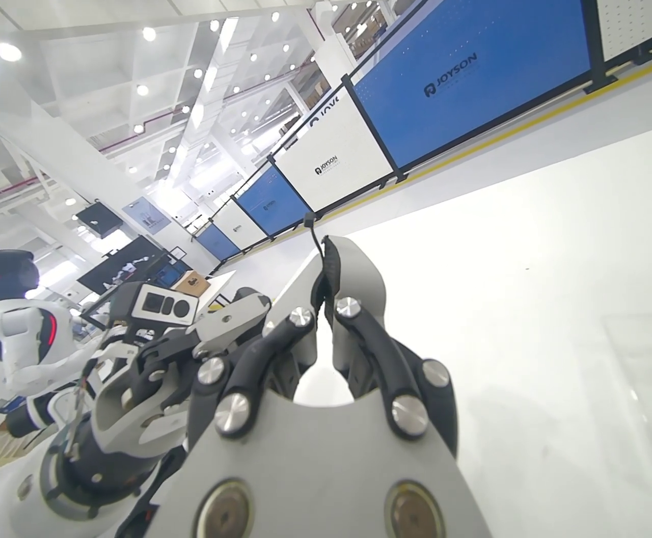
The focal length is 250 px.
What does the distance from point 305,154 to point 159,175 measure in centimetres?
536.9

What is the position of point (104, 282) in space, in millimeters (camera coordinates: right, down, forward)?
(-3607, 369, 3595)

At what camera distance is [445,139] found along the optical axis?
2.03m

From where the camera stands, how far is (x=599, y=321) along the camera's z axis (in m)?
0.20

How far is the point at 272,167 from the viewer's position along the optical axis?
9.497 ft

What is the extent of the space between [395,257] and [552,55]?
82.75 inches

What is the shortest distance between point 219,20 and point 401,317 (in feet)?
24.53

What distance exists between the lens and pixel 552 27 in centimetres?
137.9

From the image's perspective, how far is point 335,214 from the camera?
2.80 meters

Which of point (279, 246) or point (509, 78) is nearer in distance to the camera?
point (509, 78)

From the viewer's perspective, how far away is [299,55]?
20.785 feet

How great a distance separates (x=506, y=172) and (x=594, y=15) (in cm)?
95.9

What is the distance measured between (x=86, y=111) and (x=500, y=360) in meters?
7.49

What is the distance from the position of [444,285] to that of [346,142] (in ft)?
7.91

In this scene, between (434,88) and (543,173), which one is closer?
(543,173)

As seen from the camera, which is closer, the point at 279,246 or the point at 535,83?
the point at 535,83

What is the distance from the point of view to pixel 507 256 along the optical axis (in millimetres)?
292

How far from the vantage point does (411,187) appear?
2.06 m

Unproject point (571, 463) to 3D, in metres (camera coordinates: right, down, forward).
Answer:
(0.160, 0.136, 0.152)

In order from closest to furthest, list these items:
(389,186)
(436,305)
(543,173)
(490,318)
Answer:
1. (490,318)
2. (436,305)
3. (543,173)
4. (389,186)

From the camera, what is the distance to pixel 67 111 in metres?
4.38

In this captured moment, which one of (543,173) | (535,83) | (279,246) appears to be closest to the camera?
(543,173)

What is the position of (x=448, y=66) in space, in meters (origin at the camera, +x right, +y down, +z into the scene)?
(0.876, -1.431, 1.702)
